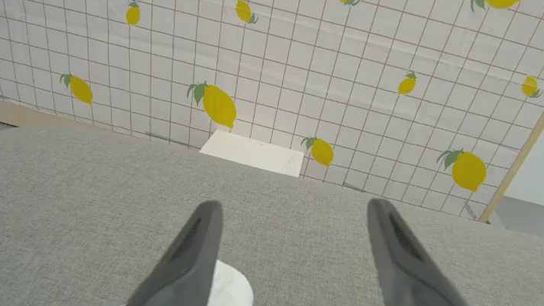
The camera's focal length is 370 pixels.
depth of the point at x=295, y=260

10.3 inches

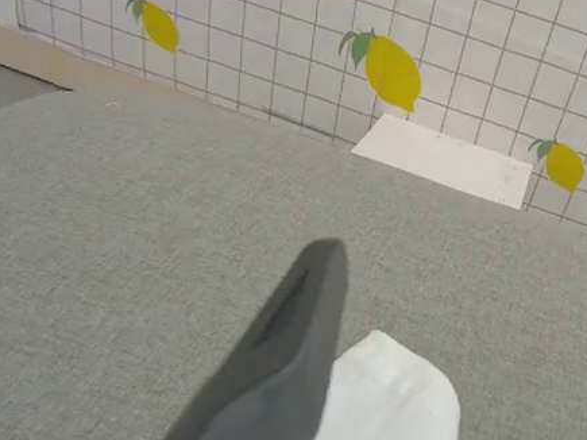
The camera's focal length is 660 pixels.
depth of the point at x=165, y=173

14.6 inches

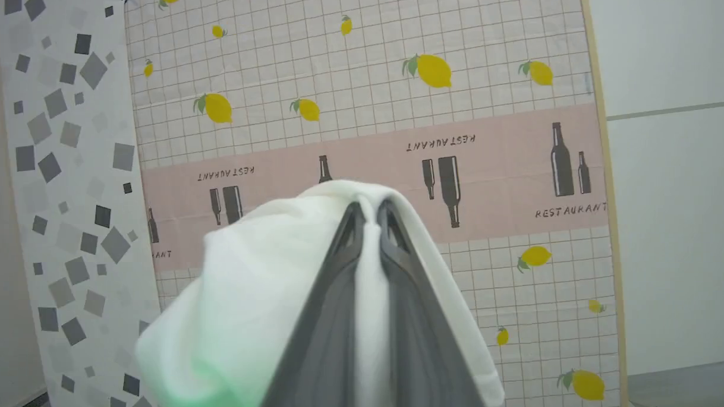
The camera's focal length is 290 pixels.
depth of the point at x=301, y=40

30.2 inches

